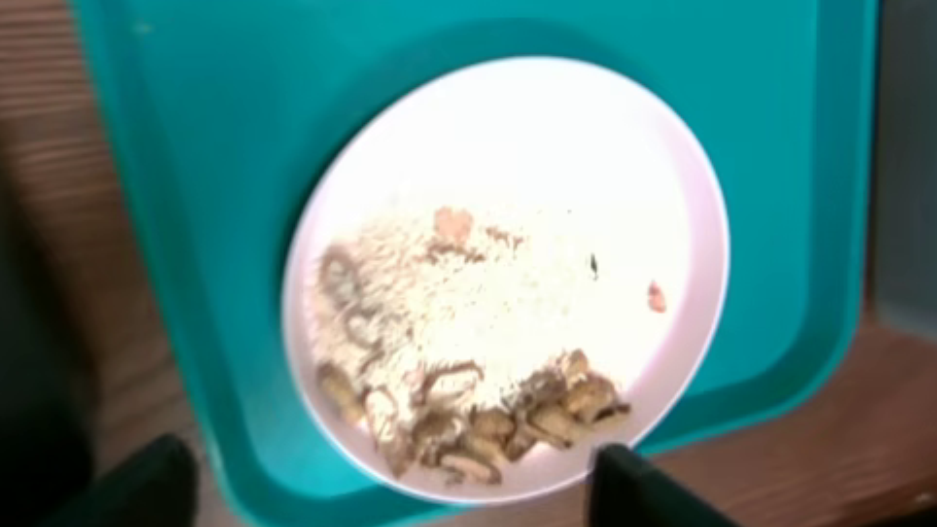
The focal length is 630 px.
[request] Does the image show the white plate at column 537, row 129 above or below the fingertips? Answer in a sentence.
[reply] In the image, the white plate at column 537, row 129 is above the fingertips.
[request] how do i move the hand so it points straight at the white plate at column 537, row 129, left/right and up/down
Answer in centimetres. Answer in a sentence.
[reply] Lining the jaws up with the white plate at column 537, row 129 requires a translation of 5.5 centimetres to the right and 0.5 centimetres up.
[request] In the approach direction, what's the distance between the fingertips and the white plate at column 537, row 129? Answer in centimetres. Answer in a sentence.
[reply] The fingertips would draw level with the white plate at column 537, row 129 after a forward move of 16.9 centimetres.
